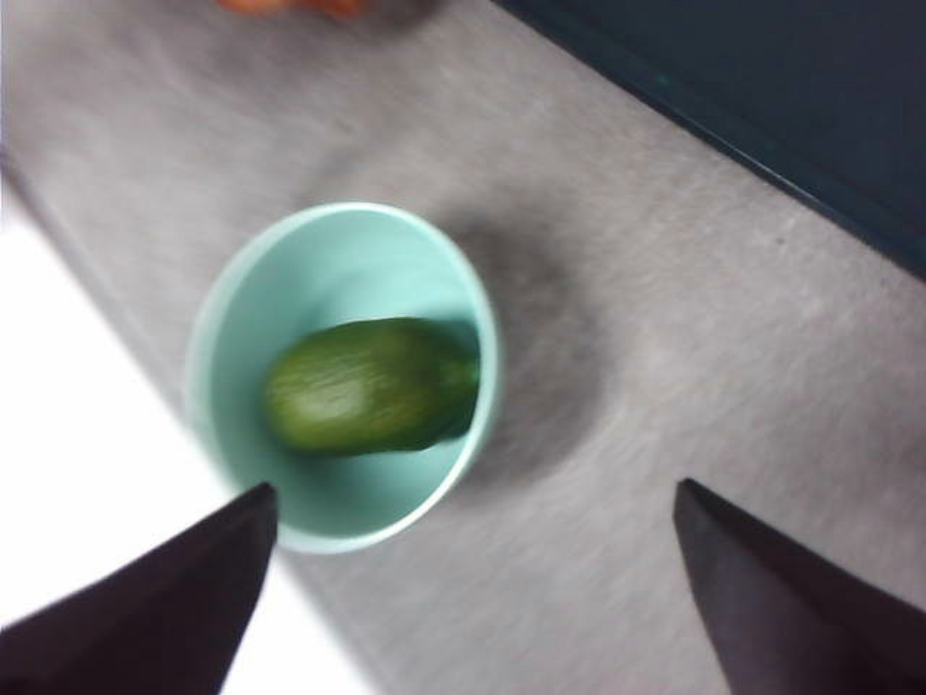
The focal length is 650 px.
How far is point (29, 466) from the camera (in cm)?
35.4
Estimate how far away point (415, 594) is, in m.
0.265
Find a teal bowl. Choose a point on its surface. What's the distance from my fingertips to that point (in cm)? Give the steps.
Where the fingertips would meet: pixel (479, 502), depth: about 12.3 cm
Teal bowl: pixel (336, 264), depth: about 26.1 cm
Forward = object depth - fingertip depth = 26.1 - 12.3 = 13.8 cm
Right of the fingertips: about -5.6 cm
Down from the fingertips: about -6.2 cm
Straight-line distance = sqrt(forward^2 + right^2 + down^2) = sqrt(13.8^2 + (-5.6)^2 + (-6.2)^2) = 16.1 cm
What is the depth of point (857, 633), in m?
0.073
